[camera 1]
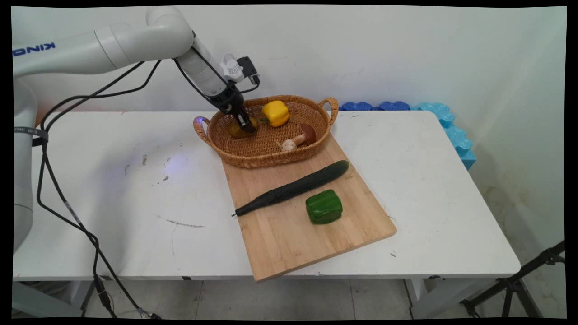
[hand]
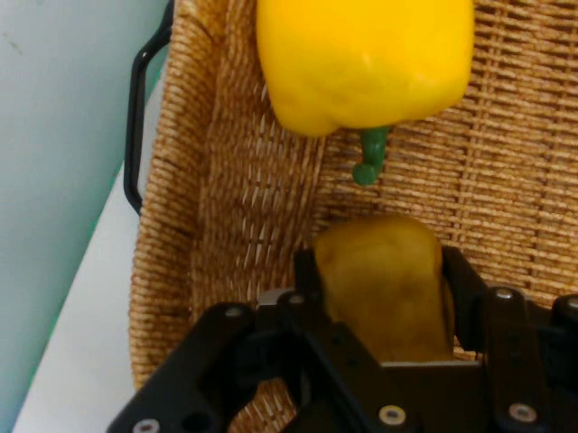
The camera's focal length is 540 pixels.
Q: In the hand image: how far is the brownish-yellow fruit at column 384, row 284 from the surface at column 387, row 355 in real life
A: 2.2 centimeters
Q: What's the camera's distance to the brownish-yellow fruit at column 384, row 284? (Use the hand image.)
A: 17.6 centimeters
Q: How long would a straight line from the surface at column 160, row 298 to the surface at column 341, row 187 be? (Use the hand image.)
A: 8.5 centimeters
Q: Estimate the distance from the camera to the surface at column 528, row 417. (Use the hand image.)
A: 9.3 centimeters
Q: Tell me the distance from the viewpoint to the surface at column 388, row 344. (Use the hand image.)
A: 17.0 centimeters
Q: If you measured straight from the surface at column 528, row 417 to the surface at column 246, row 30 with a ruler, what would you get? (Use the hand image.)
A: 16.1 centimeters
